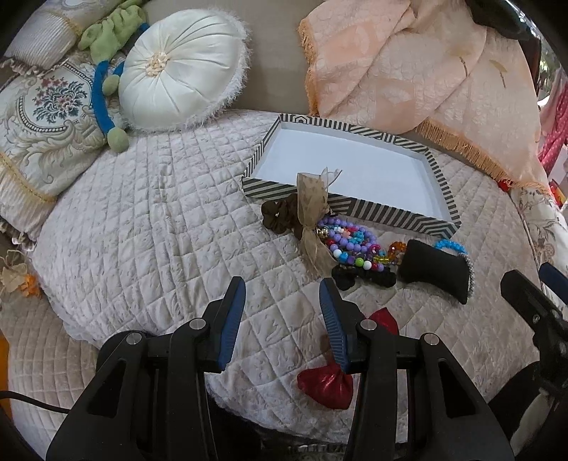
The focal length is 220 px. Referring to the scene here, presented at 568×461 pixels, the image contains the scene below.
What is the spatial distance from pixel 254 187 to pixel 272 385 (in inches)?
9.31

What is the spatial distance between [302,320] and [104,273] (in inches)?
10.50

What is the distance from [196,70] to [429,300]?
58.8 cm

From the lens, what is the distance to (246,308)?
0.208 meters

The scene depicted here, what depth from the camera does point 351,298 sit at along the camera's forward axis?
0.704ft

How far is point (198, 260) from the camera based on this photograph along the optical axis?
24.0 centimetres

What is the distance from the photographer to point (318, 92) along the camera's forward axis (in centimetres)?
44.4

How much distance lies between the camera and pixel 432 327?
18.8cm

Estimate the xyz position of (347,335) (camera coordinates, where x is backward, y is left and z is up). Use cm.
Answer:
(-7.4, -2.5, -3.9)

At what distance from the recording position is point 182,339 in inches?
2.65

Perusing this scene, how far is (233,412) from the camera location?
154mm

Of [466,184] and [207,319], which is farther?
[466,184]

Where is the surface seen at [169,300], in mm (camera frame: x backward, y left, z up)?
(-212, 123, -75)

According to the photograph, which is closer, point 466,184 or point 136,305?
point 136,305

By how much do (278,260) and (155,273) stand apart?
14.9cm

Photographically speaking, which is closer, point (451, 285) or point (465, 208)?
point (451, 285)

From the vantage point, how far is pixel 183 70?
1.167 feet
